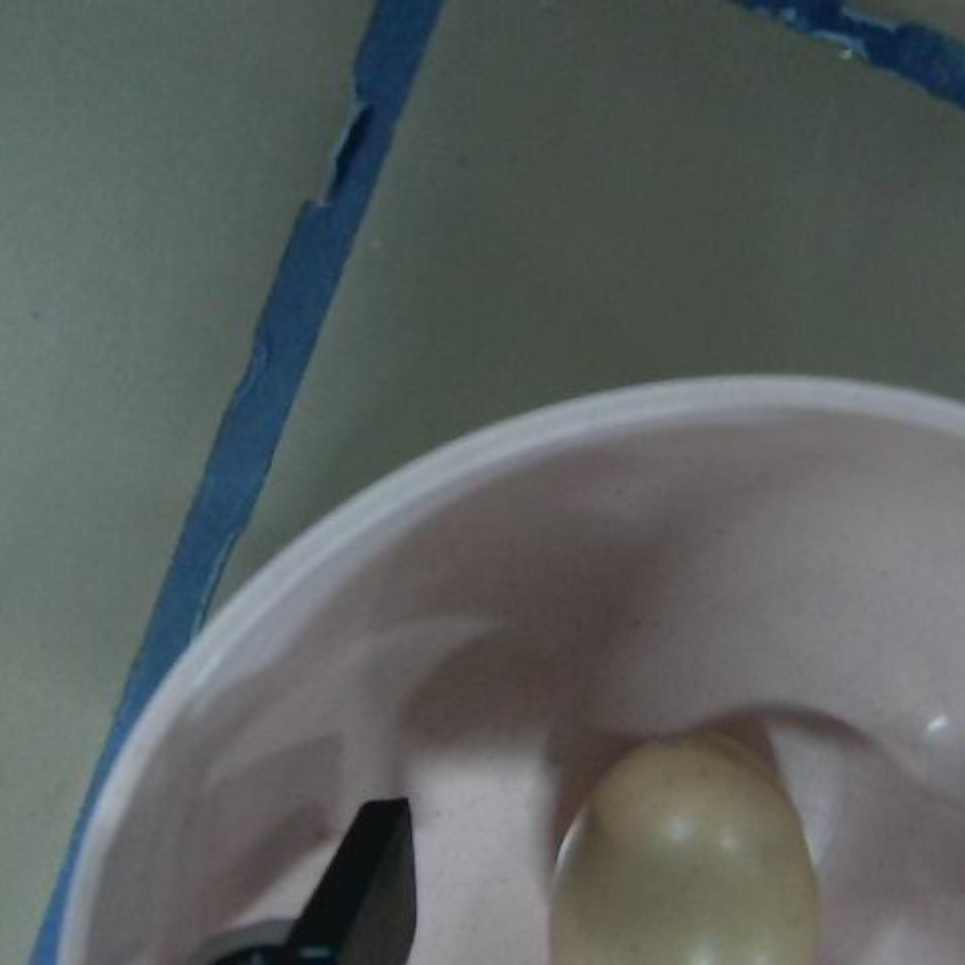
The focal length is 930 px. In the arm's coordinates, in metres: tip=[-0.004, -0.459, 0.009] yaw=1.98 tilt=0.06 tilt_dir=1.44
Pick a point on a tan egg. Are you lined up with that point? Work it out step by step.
Tan egg: at (682, 857)
Where the gripper would land: (690, 819)
Offset right in the image ≈ -0.003 m
Offset up in the image ≈ 0.005 m (measured parallel to the ground, though from here the point appears below the landing spot)
Image right, in the arm's axes = (cos(yaw), sin(yaw)) = (cos(1.98), sin(1.98)) = (-0.398, 0.917)
Image up, in the arm's axes = (-sin(yaw), cos(yaw)) = (-0.917, -0.398)
Move = offset right × image right + offset up × image up = -0.003 × (-0.398, 0.917) + 0.005 × (-0.917, -0.398) = (-0.003, -0.005) m
New position = tip + move = (-0.004, -0.459) + (-0.003, -0.005) = (-0.007, -0.464) m
Distance to move = √((-0.003)² + (-0.005)²) = 0.006 m
Lined up (within 0.02 m)? 0.006 < 0.02, so yes
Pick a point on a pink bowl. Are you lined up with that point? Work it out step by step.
Pink bowl: at (777, 503)
Where the gripper would land: (690, 819)
Offset right in the image ≈ 0.016 m
Offset up in the image ≈ 0.054 m
Image right, in the arm's axes = (cos(yaw), sin(yaw)) = (cos(1.98), sin(1.98)) = (-0.398, 0.917)
Image up, in the arm's axes = (-sin(yaw), cos(yaw)) = (-0.917, -0.398)
Move = offset right × image right + offset up × image up = 0.016 × (-0.398, 0.917) + 0.054 × (-0.917, -0.398) = (-0.056, -0.007) m
New position = tip + move = (-0.004, -0.459) + (-0.056, -0.007) = (-0.060, -0.466) m
Distance to move = √((-0.056)² + (-0.007)²) = 0.056 m
Lined up (within 0.02 m)? 0.056 ≥ 0.02, so no
